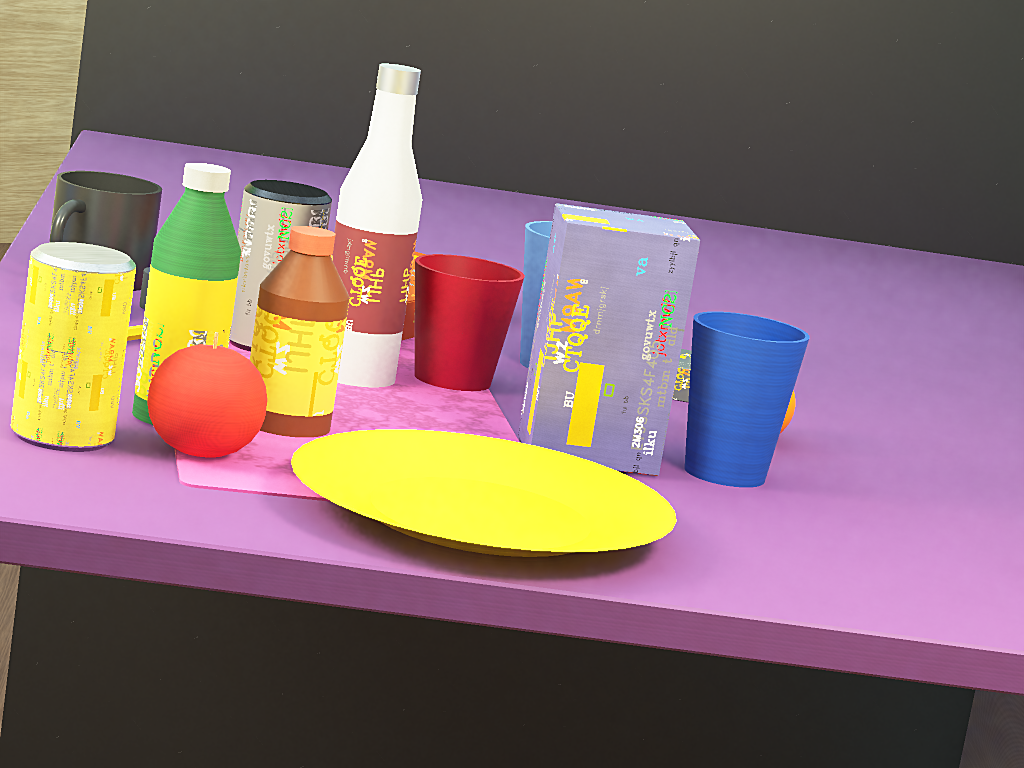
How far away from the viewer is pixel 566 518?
5.620ft

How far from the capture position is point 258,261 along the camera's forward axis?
200.2 centimetres

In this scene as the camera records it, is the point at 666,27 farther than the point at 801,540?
Yes

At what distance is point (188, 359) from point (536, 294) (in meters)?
0.451

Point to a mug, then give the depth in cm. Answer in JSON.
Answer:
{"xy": [108, 214], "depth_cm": 213.4}

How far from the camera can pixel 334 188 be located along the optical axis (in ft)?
9.012

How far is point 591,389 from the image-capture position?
1839 mm

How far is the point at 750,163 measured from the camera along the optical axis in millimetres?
2900

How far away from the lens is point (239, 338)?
6.628 ft

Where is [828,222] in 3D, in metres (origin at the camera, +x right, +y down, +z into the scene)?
(0.342, -0.174, 2.921)

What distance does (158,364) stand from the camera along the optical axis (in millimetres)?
1778

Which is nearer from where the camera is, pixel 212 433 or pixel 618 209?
pixel 212 433

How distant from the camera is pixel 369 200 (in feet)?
6.365

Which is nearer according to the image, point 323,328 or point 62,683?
point 323,328

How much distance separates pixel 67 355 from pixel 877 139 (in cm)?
141.0

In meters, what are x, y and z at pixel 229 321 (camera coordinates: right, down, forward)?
(-0.187, -0.041, 1.790)

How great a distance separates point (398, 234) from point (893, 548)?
430mm

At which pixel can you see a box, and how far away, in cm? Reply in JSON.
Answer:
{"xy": [609, 336], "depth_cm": 183.1}

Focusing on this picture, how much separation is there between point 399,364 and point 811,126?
966 mm
